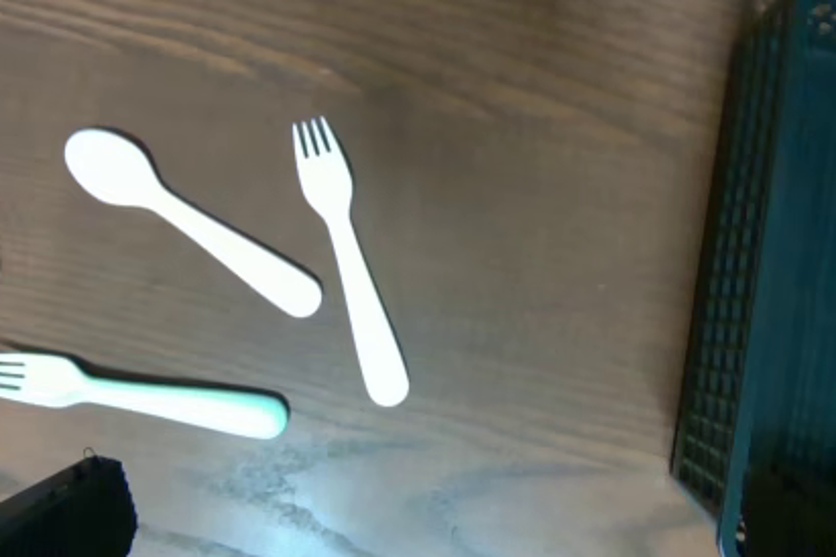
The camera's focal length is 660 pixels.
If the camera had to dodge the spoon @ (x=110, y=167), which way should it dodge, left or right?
right
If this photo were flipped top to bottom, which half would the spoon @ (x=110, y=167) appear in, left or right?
left
